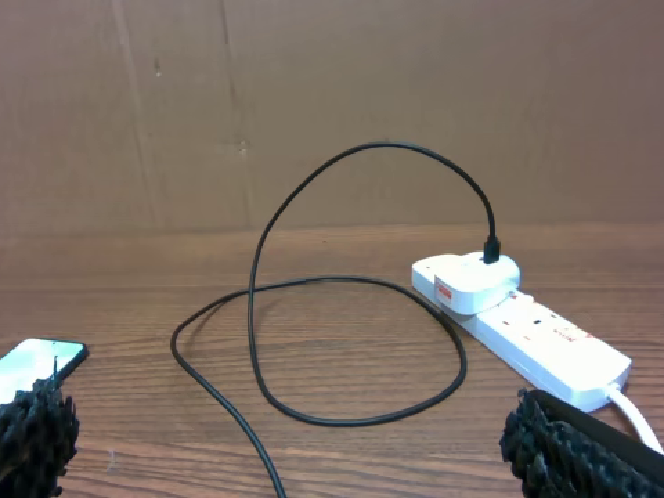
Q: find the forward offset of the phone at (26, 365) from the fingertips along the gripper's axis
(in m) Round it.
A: about 0.25 metres
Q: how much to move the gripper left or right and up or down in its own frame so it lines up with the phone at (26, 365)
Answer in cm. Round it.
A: 25 centimetres to the left; 19 centimetres down
